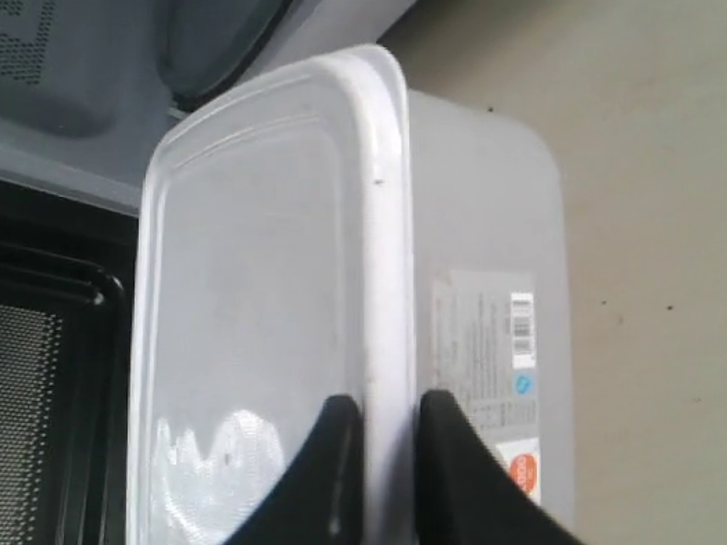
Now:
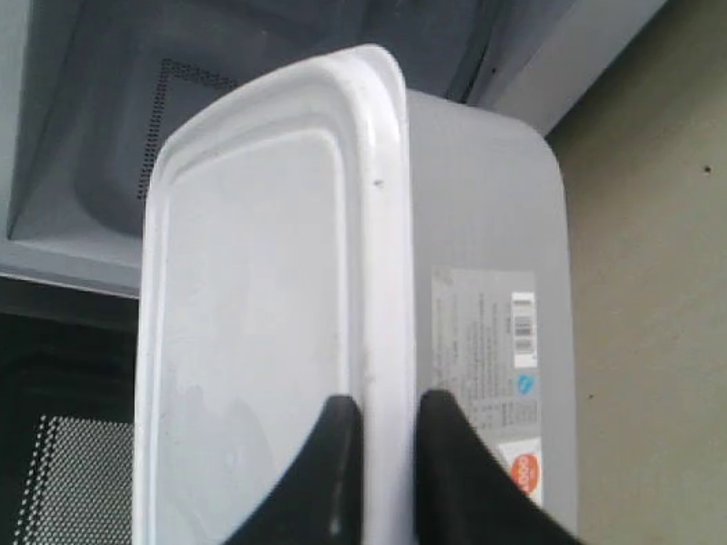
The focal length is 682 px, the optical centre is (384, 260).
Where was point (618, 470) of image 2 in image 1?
hidden
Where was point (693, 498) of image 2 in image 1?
hidden
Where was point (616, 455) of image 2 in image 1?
hidden
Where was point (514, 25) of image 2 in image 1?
out of view
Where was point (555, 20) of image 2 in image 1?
out of view
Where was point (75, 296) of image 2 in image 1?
out of view
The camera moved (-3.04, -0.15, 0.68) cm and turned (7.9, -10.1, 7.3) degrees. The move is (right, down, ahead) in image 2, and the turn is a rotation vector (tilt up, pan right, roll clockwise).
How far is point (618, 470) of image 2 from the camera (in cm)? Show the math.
Match in image 1: hidden, so can't triangulate
Estimated depth ≈ 25.7 cm
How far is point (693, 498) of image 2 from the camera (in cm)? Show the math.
Match in image 1: hidden, so can't triangulate
Estimated depth ≈ 22.6 cm
